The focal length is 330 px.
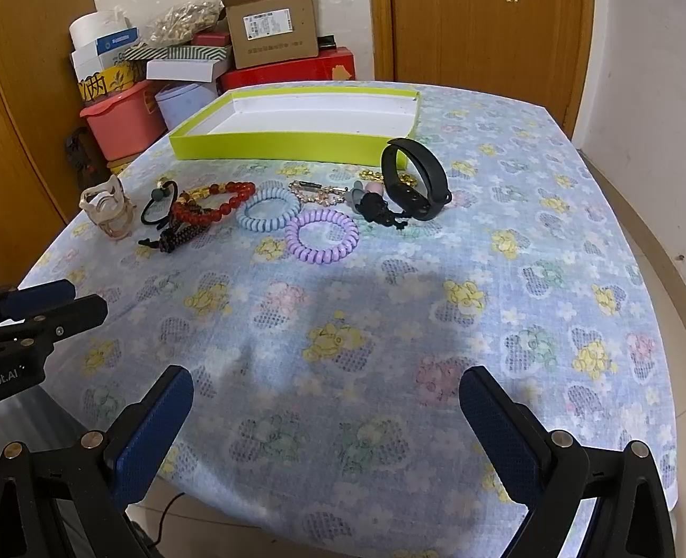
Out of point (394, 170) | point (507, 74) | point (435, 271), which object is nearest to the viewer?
point (435, 271)

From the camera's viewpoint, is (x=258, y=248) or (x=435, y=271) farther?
(x=258, y=248)

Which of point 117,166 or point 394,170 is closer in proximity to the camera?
point 394,170

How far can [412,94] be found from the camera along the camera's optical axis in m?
0.354

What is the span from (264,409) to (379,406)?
0.057m

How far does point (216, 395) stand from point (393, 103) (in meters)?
0.381

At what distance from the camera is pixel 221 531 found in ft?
1.509

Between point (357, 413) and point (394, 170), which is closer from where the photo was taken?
point (357, 413)

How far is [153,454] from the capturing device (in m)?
0.069

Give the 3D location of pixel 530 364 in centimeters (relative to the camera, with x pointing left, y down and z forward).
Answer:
(-10.5, 4.7, 15.6)

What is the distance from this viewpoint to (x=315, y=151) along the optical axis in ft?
0.969

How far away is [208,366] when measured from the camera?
0.167 metres

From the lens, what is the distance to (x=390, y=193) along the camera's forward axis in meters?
0.255

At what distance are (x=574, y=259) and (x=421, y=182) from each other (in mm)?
146

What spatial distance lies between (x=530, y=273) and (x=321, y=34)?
1043mm

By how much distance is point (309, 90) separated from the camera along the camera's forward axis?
0.389 meters

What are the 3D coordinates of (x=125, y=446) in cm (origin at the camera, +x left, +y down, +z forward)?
(5.1, 4.1, 5.8)

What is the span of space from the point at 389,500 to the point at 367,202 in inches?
7.65

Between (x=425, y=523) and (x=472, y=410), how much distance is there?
64mm

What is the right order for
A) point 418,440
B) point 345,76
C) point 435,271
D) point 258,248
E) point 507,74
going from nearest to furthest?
point 418,440, point 435,271, point 258,248, point 345,76, point 507,74

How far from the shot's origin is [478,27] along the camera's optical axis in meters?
0.788

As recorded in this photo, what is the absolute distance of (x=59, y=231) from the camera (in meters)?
0.645

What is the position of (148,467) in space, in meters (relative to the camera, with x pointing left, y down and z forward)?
(0.051, 0.050, 0.064)
